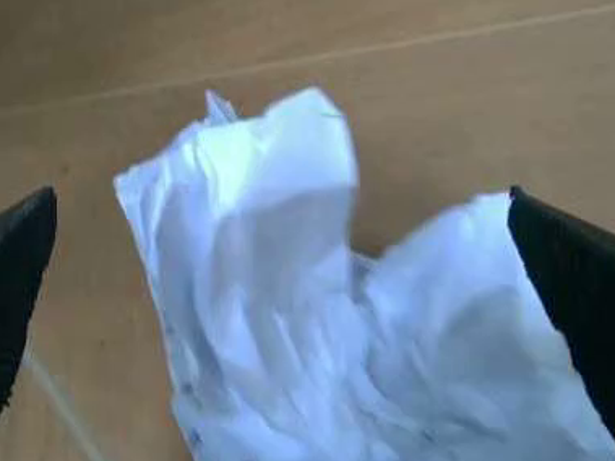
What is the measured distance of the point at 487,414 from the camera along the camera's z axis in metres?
0.153

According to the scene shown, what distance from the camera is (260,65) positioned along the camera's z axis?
224mm

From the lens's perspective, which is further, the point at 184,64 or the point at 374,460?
the point at 184,64

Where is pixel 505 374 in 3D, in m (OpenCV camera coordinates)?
(0.054, 0.030, 0.157)

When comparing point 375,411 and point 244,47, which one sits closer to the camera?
point 375,411

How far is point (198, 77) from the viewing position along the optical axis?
0.735 feet

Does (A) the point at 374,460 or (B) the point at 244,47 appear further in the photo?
(B) the point at 244,47

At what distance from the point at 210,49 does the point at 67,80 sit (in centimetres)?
6.8

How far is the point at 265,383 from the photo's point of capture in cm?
15.6

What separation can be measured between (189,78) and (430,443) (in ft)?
0.476

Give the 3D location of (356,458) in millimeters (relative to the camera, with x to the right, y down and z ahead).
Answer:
(13, 46, 149)

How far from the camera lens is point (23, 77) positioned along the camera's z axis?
23.0 cm

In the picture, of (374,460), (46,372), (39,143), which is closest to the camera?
(374,460)

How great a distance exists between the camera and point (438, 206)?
19.6cm

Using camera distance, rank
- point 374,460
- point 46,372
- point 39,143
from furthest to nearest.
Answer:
point 39,143, point 46,372, point 374,460

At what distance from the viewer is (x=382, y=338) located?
0.160 metres

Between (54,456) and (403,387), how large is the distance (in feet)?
0.375

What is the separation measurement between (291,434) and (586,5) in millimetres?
179

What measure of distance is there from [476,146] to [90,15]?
0.181 meters

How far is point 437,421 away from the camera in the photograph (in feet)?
0.508

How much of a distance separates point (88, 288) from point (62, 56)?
0.318ft

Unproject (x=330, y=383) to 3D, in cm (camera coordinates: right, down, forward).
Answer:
(0.6, 3.3, 15.6)

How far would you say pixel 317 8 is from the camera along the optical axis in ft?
0.770
